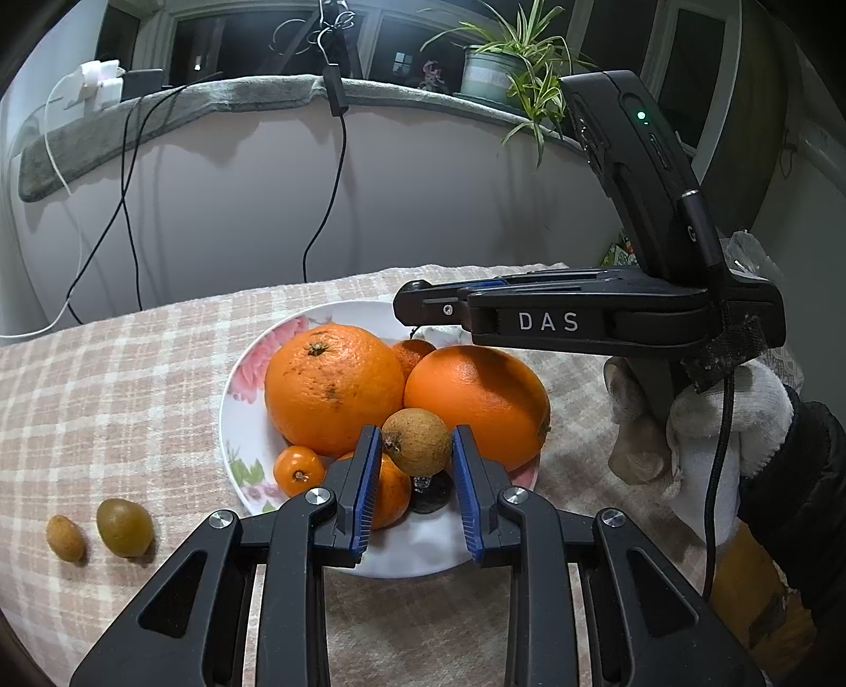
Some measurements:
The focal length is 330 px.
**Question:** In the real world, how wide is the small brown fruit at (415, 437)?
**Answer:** ~2.3 cm

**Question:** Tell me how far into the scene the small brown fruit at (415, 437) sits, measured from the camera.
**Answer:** ~11.3 cm

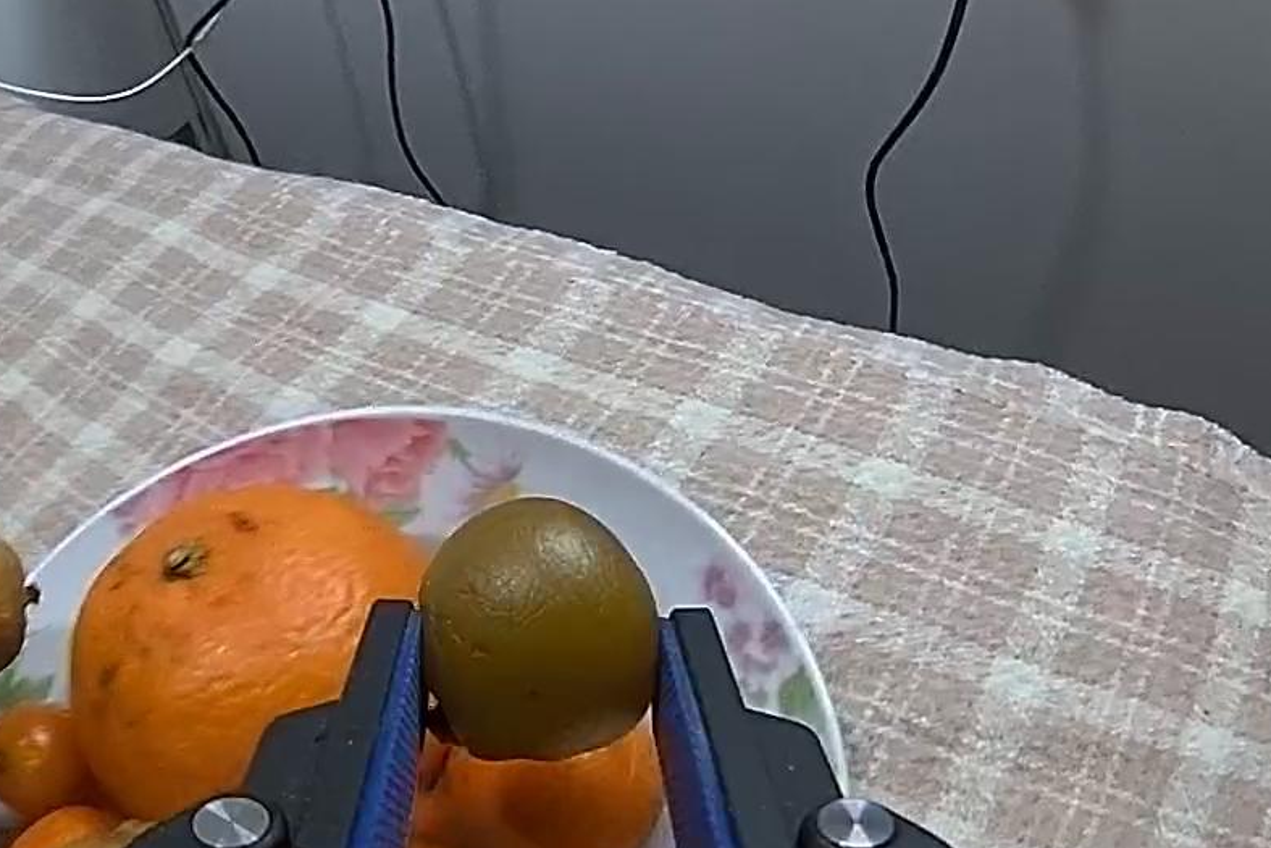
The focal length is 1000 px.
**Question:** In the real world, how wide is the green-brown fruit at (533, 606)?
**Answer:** ~2.8 cm

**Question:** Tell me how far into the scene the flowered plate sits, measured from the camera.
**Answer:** ~21.1 cm

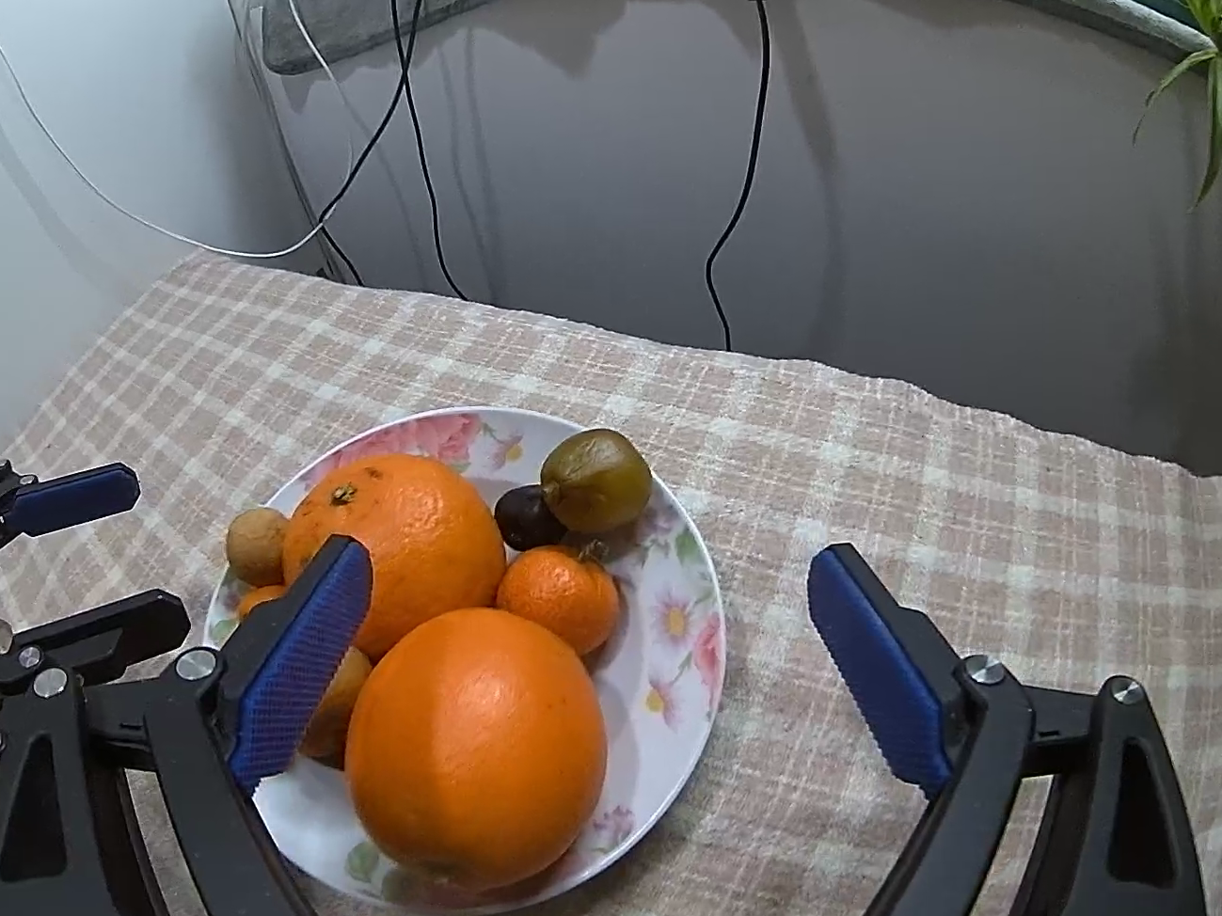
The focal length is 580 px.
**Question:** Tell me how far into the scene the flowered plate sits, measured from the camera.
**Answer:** ~15.4 cm

